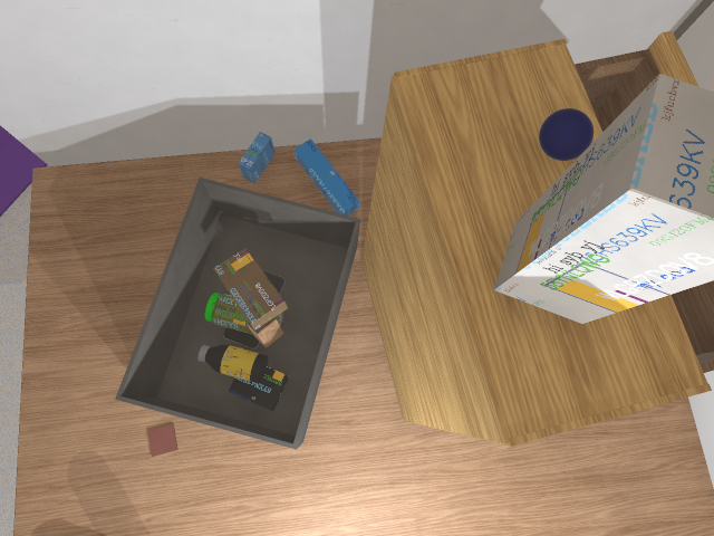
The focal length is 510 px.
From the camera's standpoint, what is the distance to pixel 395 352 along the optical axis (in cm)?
86.3

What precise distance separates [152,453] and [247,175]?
575 mm

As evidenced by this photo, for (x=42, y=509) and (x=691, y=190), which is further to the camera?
(x=42, y=509)

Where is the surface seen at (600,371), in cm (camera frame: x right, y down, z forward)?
(19.1, 8.1, 39.7)

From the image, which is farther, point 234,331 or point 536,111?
point 234,331

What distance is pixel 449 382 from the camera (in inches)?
20.43

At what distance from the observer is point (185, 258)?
3.043 ft

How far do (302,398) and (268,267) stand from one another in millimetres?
272

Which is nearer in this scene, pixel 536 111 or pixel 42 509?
pixel 536 111

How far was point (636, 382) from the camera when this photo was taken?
0.396 metres

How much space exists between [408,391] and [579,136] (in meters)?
0.518

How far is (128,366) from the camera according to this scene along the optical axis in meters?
0.818

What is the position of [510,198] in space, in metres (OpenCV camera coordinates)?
(0.131, -0.060, 0.433)

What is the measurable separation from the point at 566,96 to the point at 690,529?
912 mm

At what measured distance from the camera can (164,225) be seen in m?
1.061

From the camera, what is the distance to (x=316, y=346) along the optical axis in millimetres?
1003

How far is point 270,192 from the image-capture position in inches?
42.88
